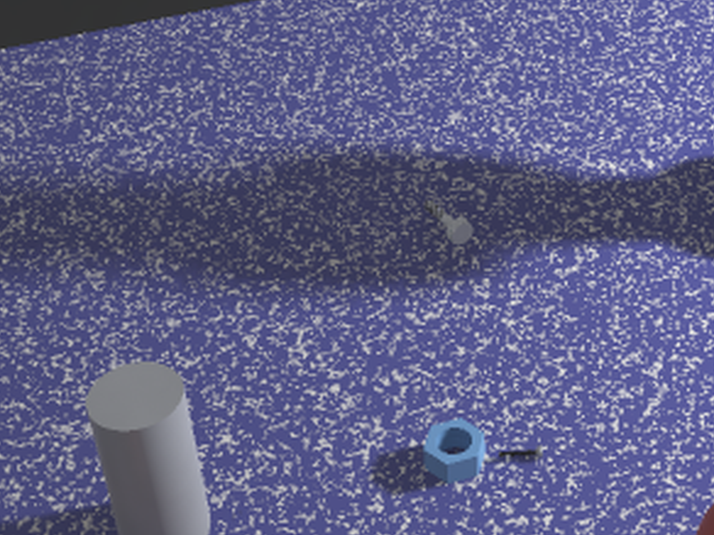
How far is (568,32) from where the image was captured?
3.415 feet

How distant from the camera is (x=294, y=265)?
0.888m

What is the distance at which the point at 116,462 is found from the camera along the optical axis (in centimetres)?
70.4

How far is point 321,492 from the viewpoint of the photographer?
2.508 feet

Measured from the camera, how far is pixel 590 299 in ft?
2.776
